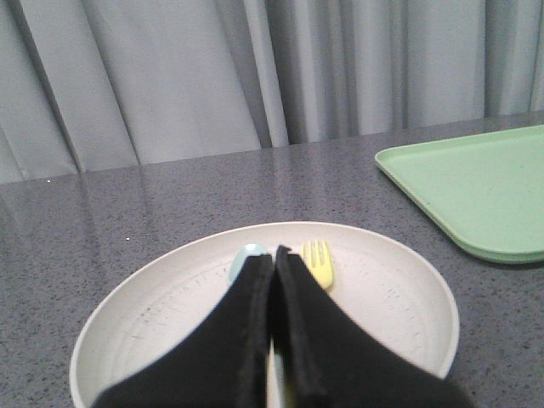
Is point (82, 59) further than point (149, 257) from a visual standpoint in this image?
Yes

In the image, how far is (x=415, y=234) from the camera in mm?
340

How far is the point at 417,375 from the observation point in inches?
2.53

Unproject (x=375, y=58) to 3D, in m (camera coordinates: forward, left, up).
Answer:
(0.611, -0.150, 0.185)

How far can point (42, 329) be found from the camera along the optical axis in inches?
11.24

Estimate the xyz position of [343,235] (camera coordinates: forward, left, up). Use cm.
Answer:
(30.5, -5.2, -3.7)

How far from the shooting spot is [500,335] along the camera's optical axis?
0.225 metres

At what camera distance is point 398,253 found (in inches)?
10.65

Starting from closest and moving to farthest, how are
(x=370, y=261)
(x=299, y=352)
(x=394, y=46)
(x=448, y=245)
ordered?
(x=299, y=352)
(x=370, y=261)
(x=448, y=245)
(x=394, y=46)

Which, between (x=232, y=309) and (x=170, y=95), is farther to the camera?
(x=170, y=95)

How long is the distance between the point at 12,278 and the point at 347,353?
14.90 inches

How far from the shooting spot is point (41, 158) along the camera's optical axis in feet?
2.098

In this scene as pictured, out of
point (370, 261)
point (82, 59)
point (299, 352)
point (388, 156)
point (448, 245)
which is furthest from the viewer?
point (82, 59)

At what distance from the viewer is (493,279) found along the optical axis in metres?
0.271

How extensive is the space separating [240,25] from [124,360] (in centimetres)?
48.7

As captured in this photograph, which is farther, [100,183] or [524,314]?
[100,183]

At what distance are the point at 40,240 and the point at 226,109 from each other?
31.1 centimetres

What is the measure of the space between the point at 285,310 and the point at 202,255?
0.747 ft

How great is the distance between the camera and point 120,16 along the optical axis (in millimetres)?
577

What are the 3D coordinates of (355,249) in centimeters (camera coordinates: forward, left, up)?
(29.8, -5.9, -4.6)

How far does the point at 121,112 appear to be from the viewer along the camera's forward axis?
2.087ft

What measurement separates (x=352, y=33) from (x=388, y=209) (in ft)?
1.083

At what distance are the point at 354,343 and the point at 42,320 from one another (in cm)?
29.1
